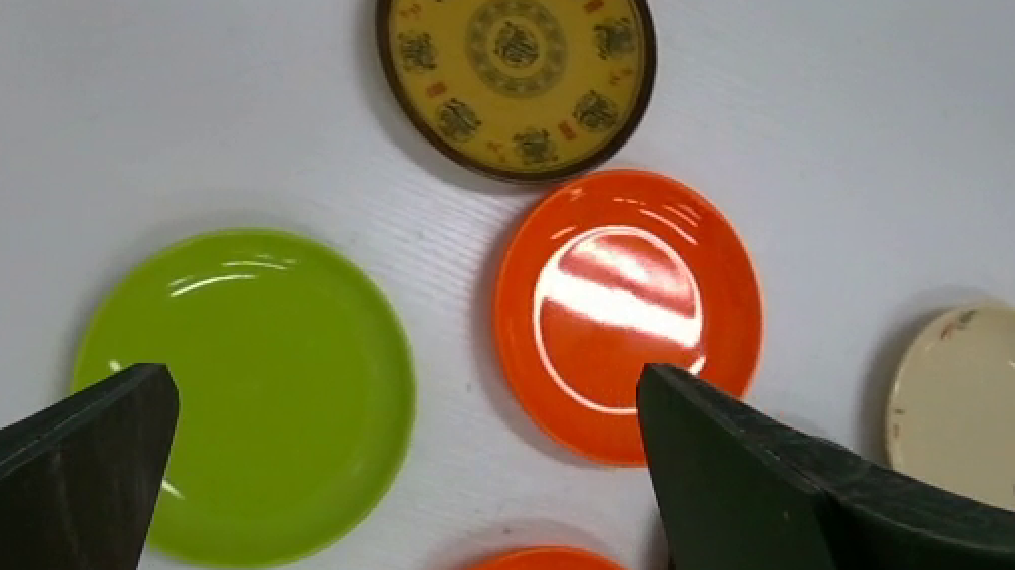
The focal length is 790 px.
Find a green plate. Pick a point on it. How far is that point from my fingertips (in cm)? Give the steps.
Where the fingertips would meet: at (402, 380), depth ≈ 14.9 cm
Green plate: at (277, 338), depth ≈ 36.0 cm
Forward = object depth - fingertip depth = 36.0 - 14.9 = 21.1 cm
Right of the fingertips ≈ -6.5 cm
Down from the fingertips ≈ 0.4 cm
Total distance = √(forward² + right² + down²) = √(21.1² + (-6.5)² + 0.4²) = 22.1 cm
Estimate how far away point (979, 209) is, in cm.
47.8
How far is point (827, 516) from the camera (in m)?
0.080
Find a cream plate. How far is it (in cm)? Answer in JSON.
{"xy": [977, 412], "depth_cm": 46.2}
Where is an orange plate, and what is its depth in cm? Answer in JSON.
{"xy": [624, 273], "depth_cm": 41.0}
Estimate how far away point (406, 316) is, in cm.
38.4
